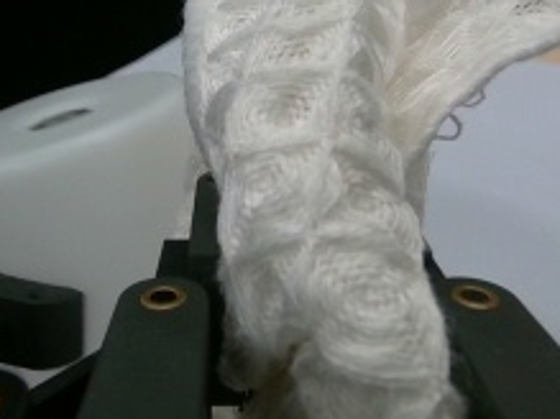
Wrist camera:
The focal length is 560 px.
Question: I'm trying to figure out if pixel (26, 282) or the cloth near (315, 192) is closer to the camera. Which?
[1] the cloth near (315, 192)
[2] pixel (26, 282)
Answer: 1

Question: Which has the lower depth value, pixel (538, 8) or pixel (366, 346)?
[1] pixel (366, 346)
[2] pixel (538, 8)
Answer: 1

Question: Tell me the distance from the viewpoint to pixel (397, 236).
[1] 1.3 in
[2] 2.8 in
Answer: 2

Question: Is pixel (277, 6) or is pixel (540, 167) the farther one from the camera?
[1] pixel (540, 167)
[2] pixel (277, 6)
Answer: 1

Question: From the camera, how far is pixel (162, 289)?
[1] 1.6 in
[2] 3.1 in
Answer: 2

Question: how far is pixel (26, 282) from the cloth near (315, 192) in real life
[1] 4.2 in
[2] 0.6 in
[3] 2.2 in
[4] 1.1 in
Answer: 1

